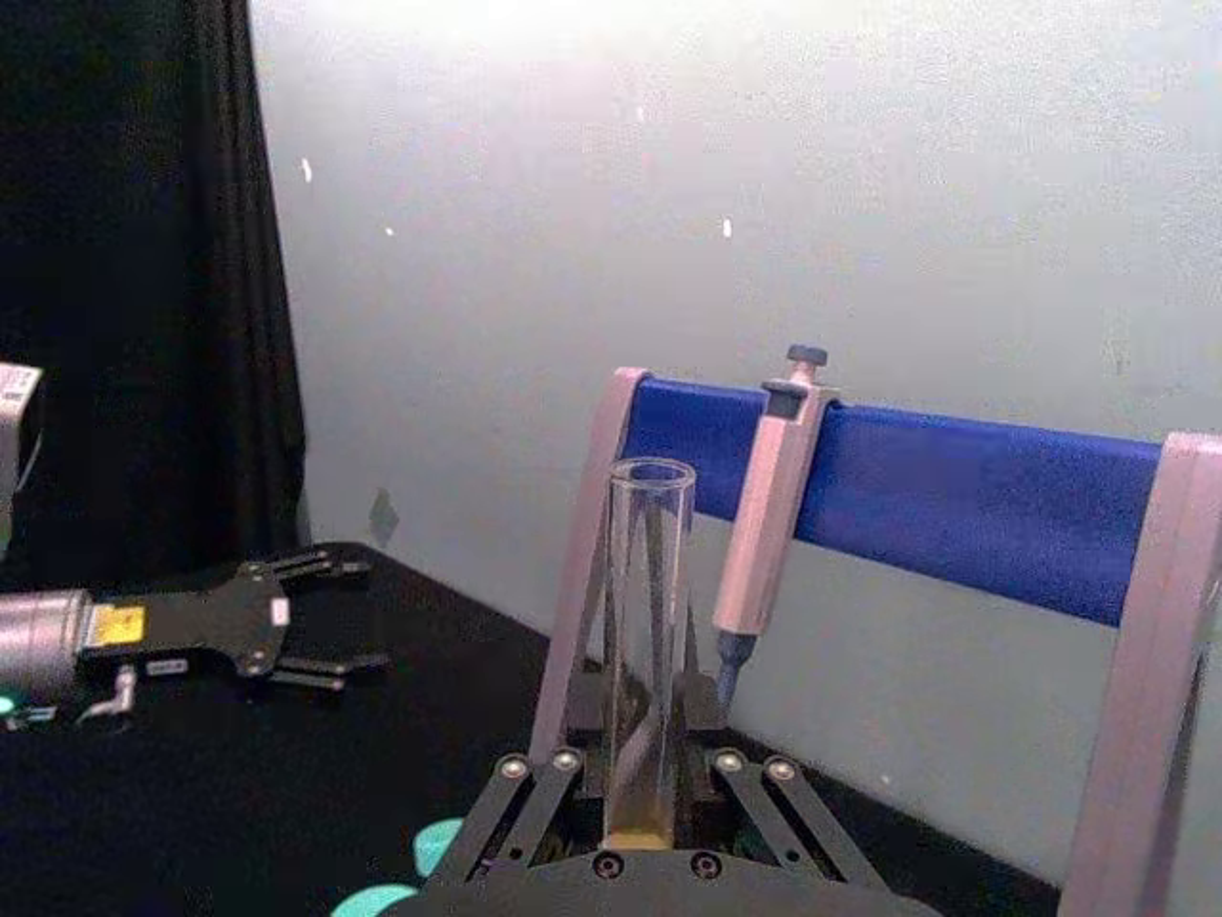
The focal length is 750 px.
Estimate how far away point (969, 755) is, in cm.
43.8
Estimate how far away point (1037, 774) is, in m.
0.414
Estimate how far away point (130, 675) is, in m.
0.373
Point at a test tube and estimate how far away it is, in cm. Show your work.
Position in the image: (652, 497)
Edge pixels: (606, 652), (684, 656)
Size in the image = sqrt((684 - 606)**2 + (656 - 652)**2) = 78 px
Actual size ~ 1.4 cm
Distance = focal length * actual size / size in the image = 750 * 1.4 / 78 = 13.5 cm
